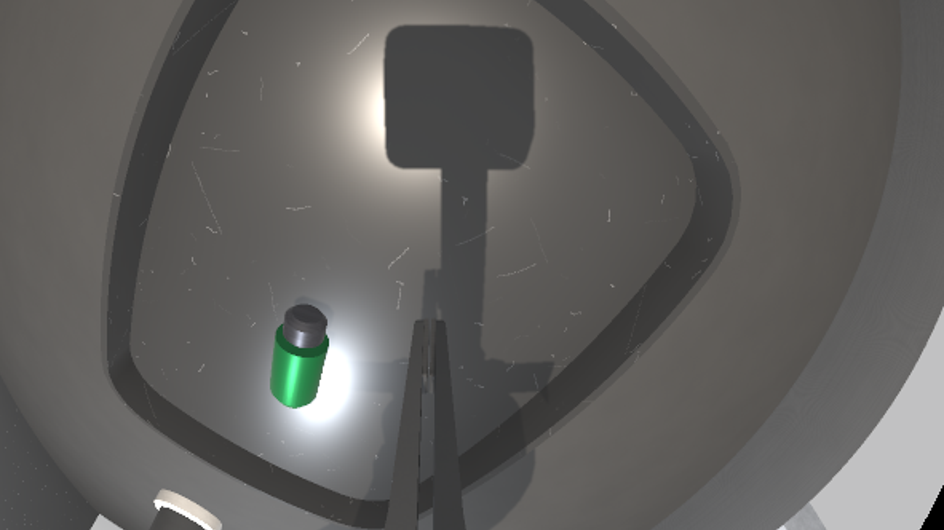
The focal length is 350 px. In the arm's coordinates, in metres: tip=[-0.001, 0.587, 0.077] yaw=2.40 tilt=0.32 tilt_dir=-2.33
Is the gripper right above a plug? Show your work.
Plug: at (299, 356)
Where the gripper would land: (430, 273)
Error right in the picture ≈ -0.052 m
Error up in the picture ≈ -0.029 m
Picture right, in the arm's axes = (cos(yaw), sin(yaw)) = (cos(2.40), sin(2.40)) = (-0.737, 0.675)
Picture up, in the arm's axes = (-sin(yaw), cos(yaw)) = (-0.675, -0.737)
Move = error right × picture right + error up × picture up = -0.052 × (-0.737, 0.675) + (-0.029) × (-0.675, -0.737) = (0.058, -0.014) m
Target = tip + move = (-0.001, 0.587) + (0.058, -0.014) = (0.057, 0.573) m
Distance to move = √(0.058² + (-0.014)²) = 0.060 m
Lined up (within 0.02 m)? 0.060 ≥ 0.02, so no
